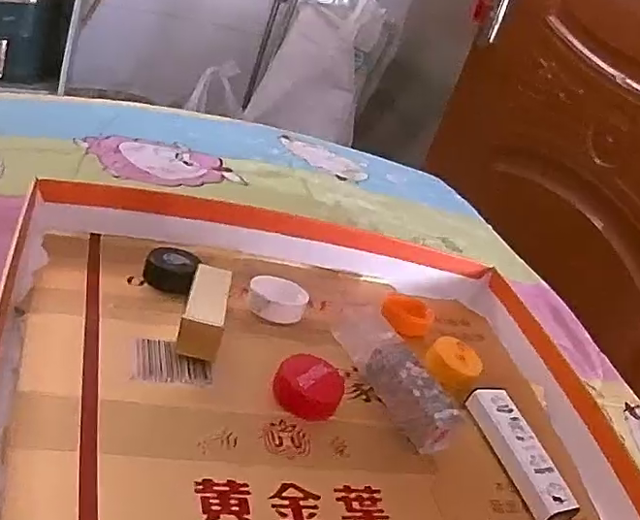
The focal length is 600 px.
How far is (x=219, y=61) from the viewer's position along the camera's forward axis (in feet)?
6.613

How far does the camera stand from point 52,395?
0.663 ft

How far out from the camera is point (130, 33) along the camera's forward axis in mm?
1864

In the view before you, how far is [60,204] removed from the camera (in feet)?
0.994

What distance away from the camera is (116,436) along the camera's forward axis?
197 millimetres

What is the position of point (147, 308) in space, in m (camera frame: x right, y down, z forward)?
(-0.079, 0.022, 0.268)

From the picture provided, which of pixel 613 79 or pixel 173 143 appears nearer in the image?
pixel 173 143

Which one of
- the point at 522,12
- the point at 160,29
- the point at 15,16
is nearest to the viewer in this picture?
the point at 522,12

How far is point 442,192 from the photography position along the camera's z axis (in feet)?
2.279

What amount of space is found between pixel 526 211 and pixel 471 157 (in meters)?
0.187

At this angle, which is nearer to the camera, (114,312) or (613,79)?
(114,312)

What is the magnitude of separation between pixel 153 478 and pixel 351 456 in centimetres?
8.4

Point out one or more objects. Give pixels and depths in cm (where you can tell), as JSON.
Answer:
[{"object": "white cap", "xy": [277, 297], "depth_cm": 29.6}, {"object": "gold box", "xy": [203, 324], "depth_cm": 23.7}, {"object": "white box", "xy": [526, 458], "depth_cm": 26.3}, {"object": "clear crumpled bottle", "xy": [403, 387]}, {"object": "black tape roll", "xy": [172, 269], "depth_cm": 28.9}, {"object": "red cap", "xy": [309, 387], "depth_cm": 24.1}]

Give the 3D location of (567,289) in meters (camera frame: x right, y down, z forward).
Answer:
(0.368, 0.023, 0.837)

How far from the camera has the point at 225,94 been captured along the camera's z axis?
1341 millimetres

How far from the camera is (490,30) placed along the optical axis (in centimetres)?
105.8

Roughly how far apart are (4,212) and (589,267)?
2.469ft

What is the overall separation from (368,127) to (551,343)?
148.9 centimetres
